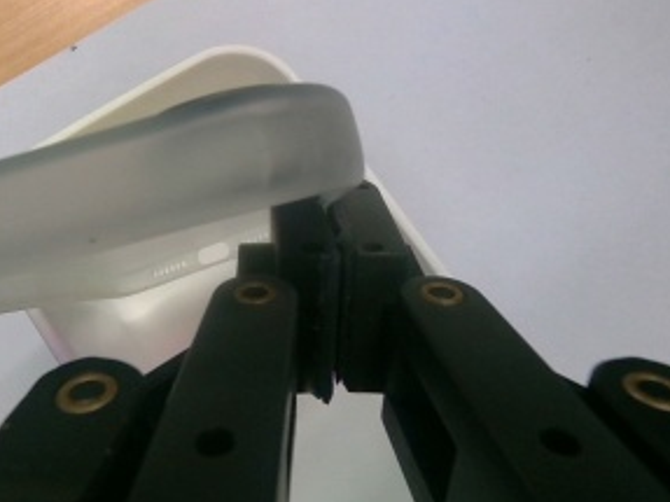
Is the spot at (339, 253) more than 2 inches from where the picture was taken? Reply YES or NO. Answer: YES
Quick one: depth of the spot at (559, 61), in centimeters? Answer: 27.6 centimeters
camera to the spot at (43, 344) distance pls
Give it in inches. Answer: 8.2 inches
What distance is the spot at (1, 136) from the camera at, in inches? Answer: 9.0 inches
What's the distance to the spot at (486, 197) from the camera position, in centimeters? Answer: 25.1 centimeters
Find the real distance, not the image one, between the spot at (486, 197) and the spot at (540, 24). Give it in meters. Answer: 0.105 meters
